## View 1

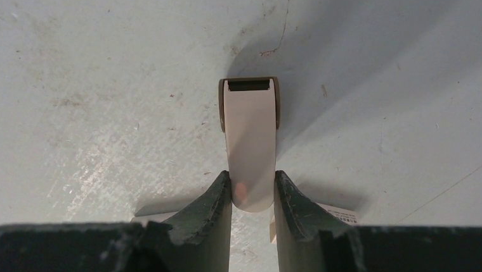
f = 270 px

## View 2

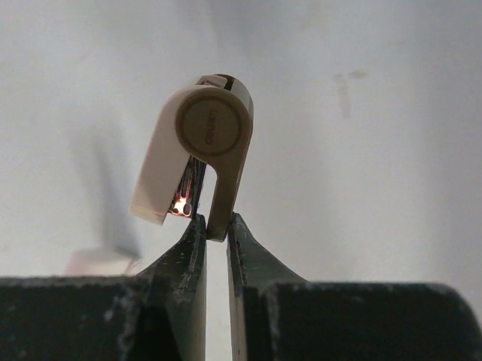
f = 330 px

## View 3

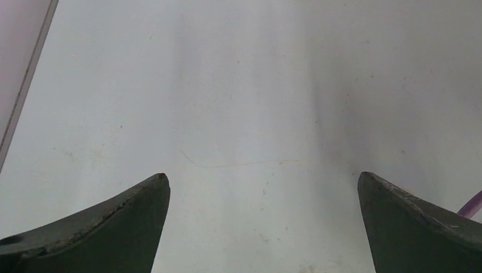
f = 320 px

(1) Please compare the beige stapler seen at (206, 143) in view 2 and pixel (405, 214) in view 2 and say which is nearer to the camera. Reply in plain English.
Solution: Going with the beige stapler seen at (206, 143) in view 2.
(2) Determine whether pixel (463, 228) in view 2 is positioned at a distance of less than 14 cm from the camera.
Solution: no
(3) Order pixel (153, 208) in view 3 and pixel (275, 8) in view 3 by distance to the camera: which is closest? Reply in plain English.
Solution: Should be pixel (153, 208) in view 3.
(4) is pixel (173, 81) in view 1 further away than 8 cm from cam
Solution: yes
